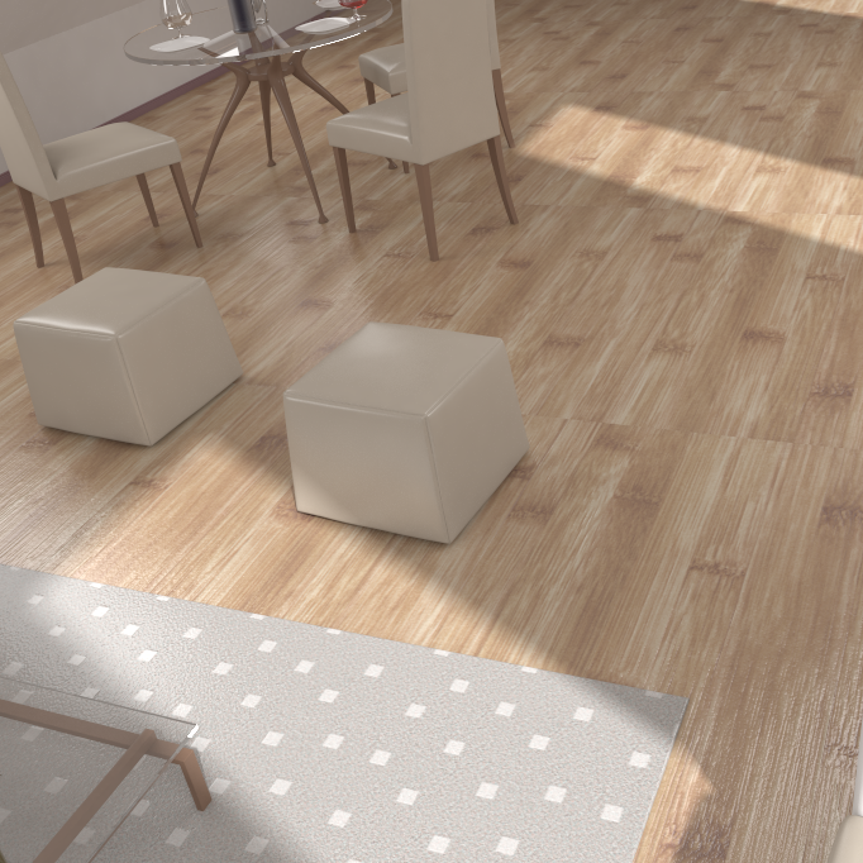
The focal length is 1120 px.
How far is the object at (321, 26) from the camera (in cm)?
473.8
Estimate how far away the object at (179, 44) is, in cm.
474.7
